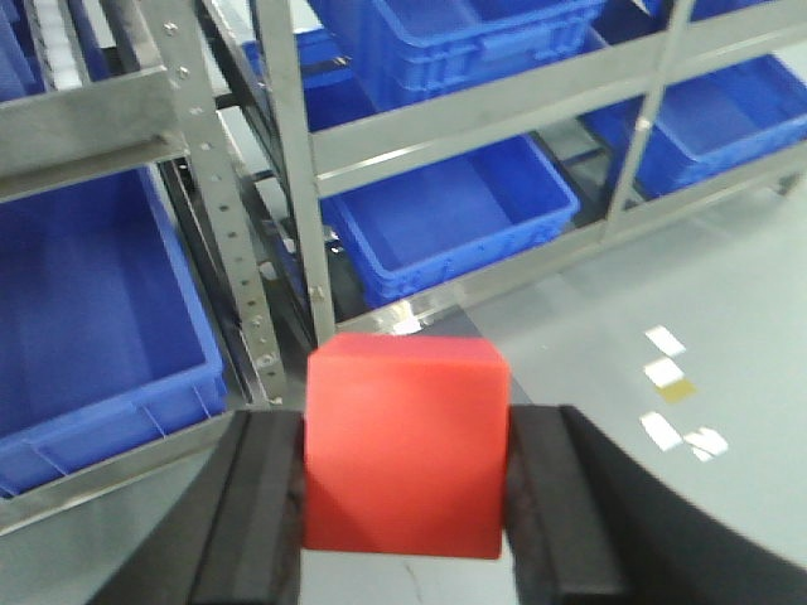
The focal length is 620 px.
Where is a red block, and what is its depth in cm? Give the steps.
Pixel: (407, 415)
Edge pixels: (400, 552), (410, 337)
Size in pixels = √((410 − 400)² + (552 − 337)²) = 215 px
True size ≈ 3.8 cm
Depth = focal length × true size ÷ size in pixels = 620 × 3.8 ÷ 215 = 11.0 cm
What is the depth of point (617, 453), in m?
0.11
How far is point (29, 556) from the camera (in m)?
1.03
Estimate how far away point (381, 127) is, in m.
0.85
